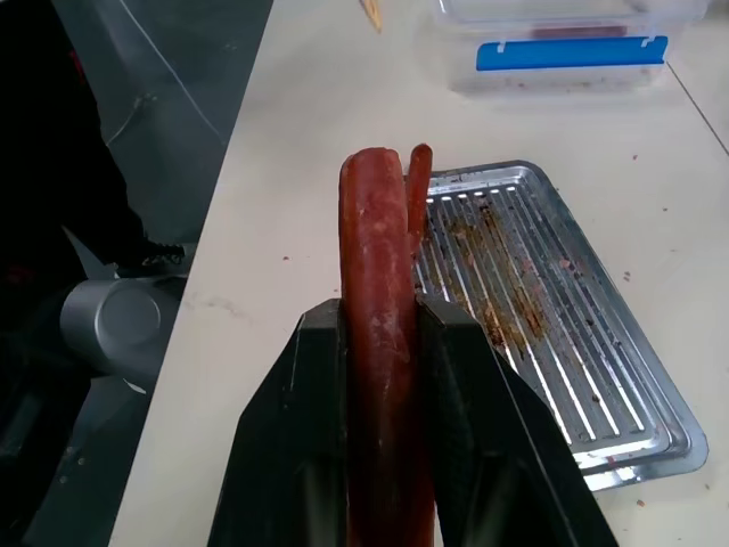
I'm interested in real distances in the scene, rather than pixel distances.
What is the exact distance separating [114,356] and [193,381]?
0.193m

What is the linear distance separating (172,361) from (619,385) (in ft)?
0.829

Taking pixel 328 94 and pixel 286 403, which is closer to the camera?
pixel 286 403

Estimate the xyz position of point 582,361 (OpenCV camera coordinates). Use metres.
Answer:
(0.126, 0.051, 0.248)

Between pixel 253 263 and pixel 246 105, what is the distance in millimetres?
181

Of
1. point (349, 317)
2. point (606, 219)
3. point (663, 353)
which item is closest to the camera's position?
point (349, 317)

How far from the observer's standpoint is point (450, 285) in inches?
11.15

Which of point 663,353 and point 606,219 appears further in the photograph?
point 606,219

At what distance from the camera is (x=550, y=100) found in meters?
0.393

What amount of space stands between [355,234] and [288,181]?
0.267m

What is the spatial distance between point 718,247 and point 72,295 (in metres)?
0.523

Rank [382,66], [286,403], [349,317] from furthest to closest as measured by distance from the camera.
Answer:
[382,66], [349,317], [286,403]

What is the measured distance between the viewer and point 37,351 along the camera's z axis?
1.199 feet

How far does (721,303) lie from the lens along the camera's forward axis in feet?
0.878

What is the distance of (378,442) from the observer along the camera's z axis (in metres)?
0.077

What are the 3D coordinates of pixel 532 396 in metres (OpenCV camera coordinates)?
(0.026, 0.018, 0.066)

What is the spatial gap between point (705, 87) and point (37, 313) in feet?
2.075

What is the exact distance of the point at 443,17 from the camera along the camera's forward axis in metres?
0.368

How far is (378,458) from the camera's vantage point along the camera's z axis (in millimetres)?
76

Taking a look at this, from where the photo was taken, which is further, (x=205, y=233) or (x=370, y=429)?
(x=205, y=233)

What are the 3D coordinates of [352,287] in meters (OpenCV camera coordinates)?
(-0.001, 0.003, 0.090)

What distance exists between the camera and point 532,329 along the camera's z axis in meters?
0.261

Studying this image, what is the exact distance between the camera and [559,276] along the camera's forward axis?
28.0 cm
